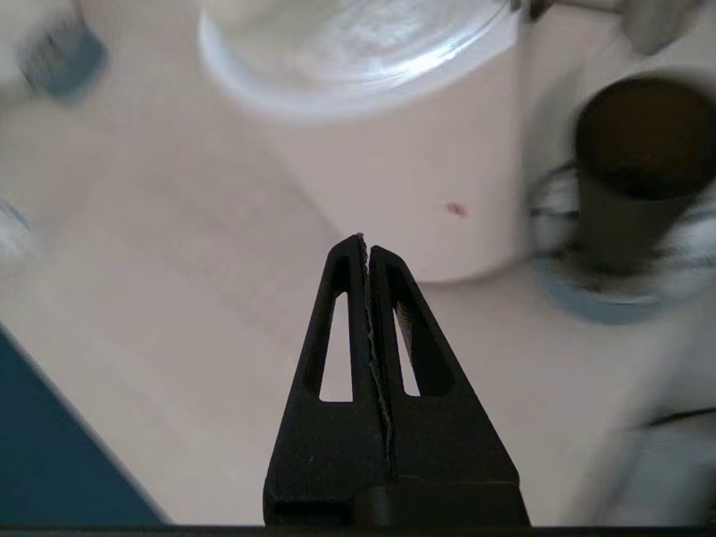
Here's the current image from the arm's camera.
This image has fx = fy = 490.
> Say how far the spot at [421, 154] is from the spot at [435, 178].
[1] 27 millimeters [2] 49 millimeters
1
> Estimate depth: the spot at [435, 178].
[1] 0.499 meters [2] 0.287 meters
2
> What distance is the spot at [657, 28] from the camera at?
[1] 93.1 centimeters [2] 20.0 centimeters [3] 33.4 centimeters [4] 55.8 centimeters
2
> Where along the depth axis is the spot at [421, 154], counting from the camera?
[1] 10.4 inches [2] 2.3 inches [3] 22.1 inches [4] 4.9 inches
1
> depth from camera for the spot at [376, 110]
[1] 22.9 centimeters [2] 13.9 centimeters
1
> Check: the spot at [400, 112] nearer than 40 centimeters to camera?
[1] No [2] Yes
2
